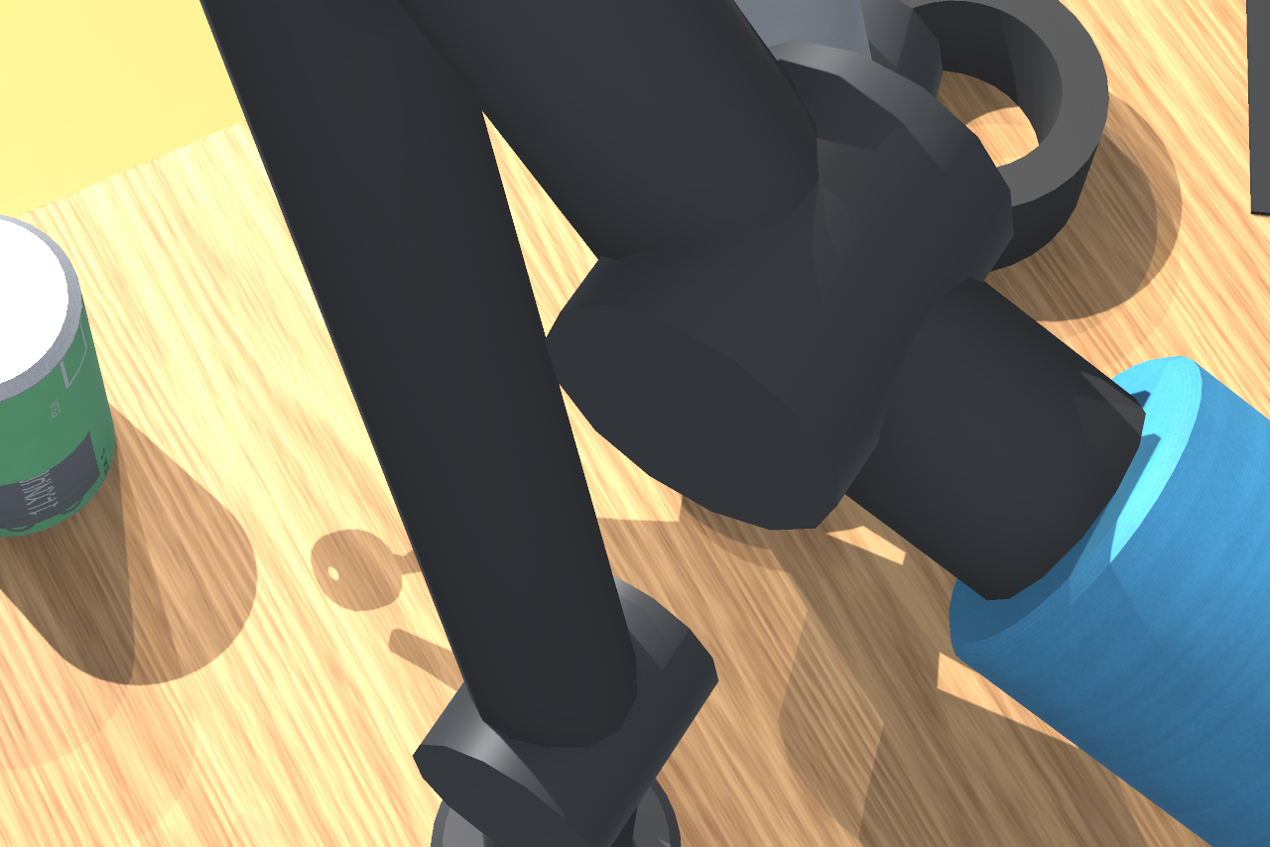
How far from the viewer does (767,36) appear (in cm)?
85.8

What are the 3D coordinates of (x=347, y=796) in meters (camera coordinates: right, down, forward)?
(-0.099, 0.129, 1.011)

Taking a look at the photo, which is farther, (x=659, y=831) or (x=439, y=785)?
(x=659, y=831)

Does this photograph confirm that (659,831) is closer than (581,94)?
No

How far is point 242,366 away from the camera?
1.085m

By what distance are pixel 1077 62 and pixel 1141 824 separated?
0.950 feet

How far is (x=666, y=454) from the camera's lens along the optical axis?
563 mm

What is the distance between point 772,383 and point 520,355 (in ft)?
0.582

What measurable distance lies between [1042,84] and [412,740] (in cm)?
35.3

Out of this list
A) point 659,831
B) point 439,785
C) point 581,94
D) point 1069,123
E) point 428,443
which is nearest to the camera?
point 581,94

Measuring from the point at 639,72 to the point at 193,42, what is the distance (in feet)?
4.558

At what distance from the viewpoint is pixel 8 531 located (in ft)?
3.412

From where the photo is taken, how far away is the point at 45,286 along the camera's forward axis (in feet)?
3.185

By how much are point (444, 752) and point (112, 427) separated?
27.2 cm

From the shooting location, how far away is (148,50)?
1.859m

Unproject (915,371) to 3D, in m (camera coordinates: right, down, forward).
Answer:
(0.052, -0.010, 0.541)

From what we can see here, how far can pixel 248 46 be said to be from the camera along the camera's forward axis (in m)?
0.582

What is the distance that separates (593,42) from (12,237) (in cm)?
50.9

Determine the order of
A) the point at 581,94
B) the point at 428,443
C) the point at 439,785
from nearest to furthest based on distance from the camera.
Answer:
the point at 581,94 → the point at 428,443 → the point at 439,785

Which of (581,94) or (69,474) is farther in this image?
(69,474)

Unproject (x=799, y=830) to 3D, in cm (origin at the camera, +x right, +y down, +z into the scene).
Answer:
(5.7, 14.1, 101.4)

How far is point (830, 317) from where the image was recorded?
0.527 metres

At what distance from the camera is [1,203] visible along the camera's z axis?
180.2cm
